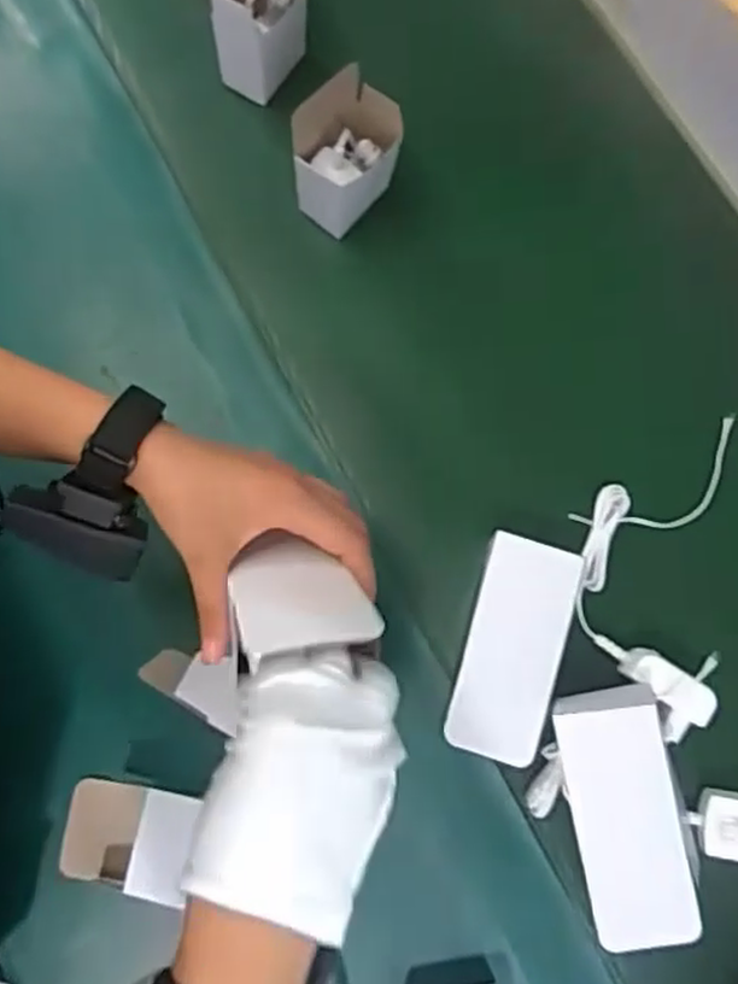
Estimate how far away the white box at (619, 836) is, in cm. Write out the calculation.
Edge pixels: (597, 691), (658, 950)
True size: about 17.5 cm
Apparent size = sqrt((658 - 597)^2 + (950 - 691)^2) = 266 px
Focal length: about 830 px
Distance = focal length * true size / apparent size = 830 * 17.5 / 266 = 54.6 cm
